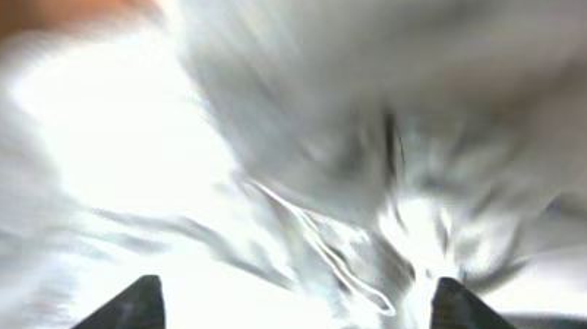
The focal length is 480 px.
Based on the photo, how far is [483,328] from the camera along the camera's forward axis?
0.07 m

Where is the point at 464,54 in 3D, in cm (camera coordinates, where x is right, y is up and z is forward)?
(8.9, 5.7, 24.4)

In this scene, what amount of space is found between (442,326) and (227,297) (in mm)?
201

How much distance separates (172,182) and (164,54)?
0.254 feet

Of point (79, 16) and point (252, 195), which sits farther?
point (79, 16)

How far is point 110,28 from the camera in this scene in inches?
11.77

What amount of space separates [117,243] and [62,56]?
0.13 meters

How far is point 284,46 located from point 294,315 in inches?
5.94

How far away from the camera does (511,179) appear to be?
238mm

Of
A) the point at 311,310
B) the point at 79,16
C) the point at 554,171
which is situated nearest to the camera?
the point at 554,171

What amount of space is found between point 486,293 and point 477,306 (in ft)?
0.58

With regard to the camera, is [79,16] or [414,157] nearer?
[414,157]

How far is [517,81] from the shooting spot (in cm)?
23.7

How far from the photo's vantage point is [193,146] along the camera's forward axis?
281mm

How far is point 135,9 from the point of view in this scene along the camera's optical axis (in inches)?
11.59

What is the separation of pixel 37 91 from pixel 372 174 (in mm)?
226

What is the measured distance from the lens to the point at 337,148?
0.857ft

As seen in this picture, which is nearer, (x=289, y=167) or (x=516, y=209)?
(x=516, y=209)

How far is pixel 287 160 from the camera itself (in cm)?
26.8

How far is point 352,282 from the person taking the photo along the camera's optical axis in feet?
0.84

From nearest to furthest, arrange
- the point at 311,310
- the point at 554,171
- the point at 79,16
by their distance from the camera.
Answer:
the point at 554,171
the point at 311,310
the point at 79,16

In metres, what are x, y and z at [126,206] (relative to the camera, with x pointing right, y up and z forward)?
(-0.102, -0.026, 0.293)

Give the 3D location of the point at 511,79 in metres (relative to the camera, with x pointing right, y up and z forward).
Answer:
(0.111, 0.043, 0.238)
